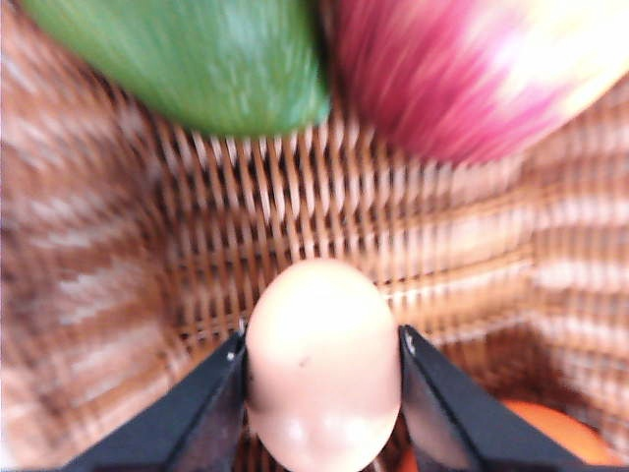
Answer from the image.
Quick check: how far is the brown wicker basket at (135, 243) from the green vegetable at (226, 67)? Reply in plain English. About 6.7 centimetres.
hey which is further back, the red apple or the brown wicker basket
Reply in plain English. I'd go with the brown wicker basket.
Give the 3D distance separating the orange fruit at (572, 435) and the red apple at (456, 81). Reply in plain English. About 11.1 centimetres, straight-line.
